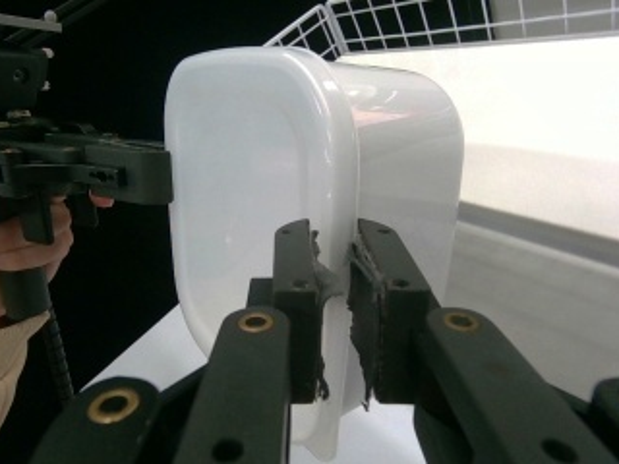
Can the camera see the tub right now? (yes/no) yes
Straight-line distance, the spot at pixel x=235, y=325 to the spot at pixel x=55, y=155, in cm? 17.6
